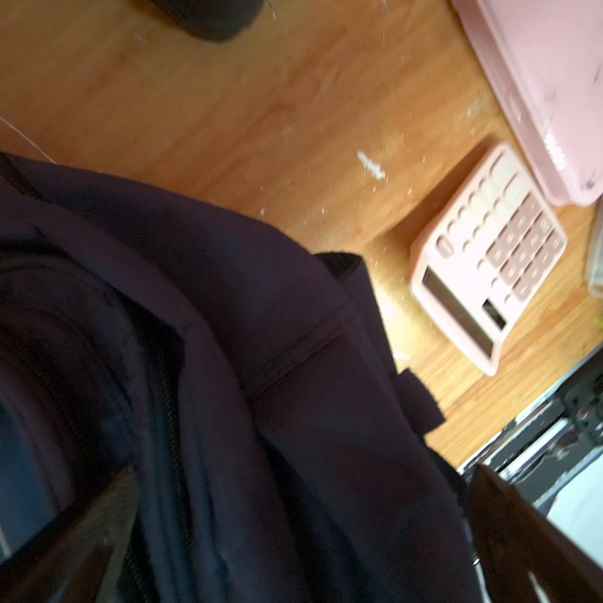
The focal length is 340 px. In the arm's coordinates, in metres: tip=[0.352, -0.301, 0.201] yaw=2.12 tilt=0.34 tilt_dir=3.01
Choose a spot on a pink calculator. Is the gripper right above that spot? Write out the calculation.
Pink calculator: pixel (488, 252)
Where the gripper would land: (244, 311)
Error right in the picture ≈ 0.198 m
Error up in the picture ≈ 0.043 m
Picture right, in the arm's axes = (cos(yaw), sin(yaw)) = (cos(2.12), sin(2.12)) = (-0.522, 0.853)
Picture up, in the arm's axes = (-sin(yaw), cos(yaw)) = (-0.853, -0.522)
Move = error right * picture right + error up * picture up = 0.198 * (-0.522, 0.853) + 0.043 * (-0.853, -0.522) = (-0.140, 0.146) m
Target = tip + move = (0.352, -0.301) + (-0.140, 0.146) = (0.212, -0.155) m
Length of the move = sqrt((-0.140)^2 + 0.146^2) = 0.202 m
Lined up (within 0.02 m)? 0.202 >= 0.02, so no
